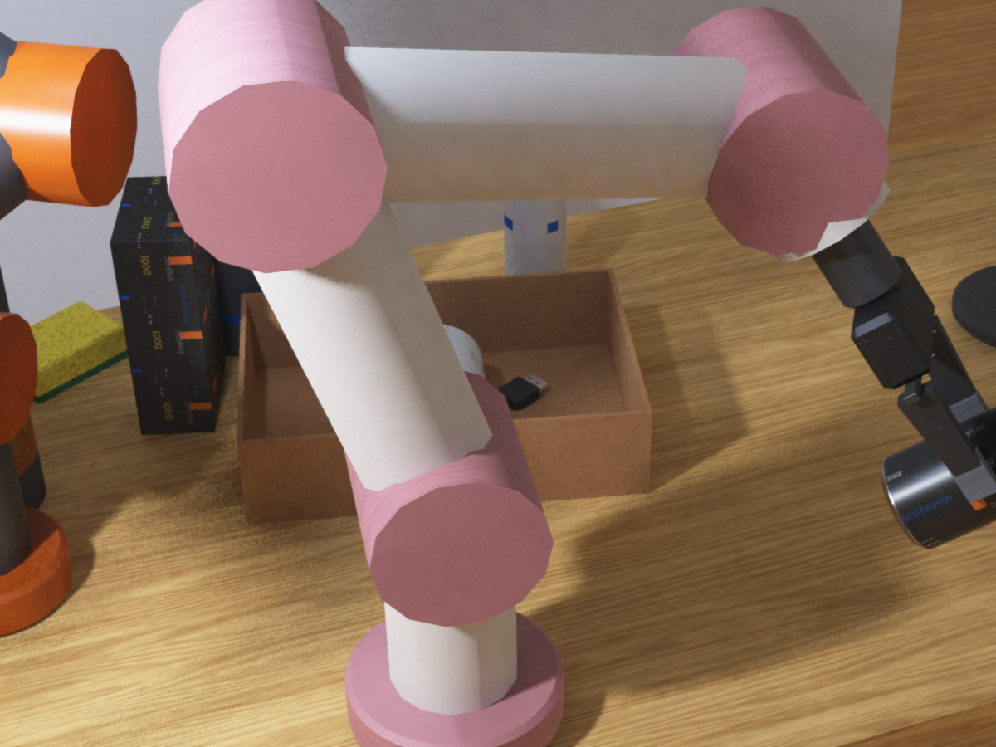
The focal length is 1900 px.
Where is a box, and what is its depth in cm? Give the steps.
Position in the image: (167, 313)
Edge pixels: (149, 177), (190, 432)
Size in pixels = √((190 − 149)² + (432 − 177)²) = 258 px
Real size ≈ 20.2 cm
Distance = focal length × real size / size in pixels = 1900 × 20.2 / 258 = 148.8 cm
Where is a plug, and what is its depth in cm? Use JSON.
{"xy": [523, 391], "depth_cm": 150.5}
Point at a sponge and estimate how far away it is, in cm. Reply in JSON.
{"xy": [75, 348], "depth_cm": 154.0}
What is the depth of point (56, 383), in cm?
153.4
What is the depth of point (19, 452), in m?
1.381
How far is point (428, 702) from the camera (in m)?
1.186
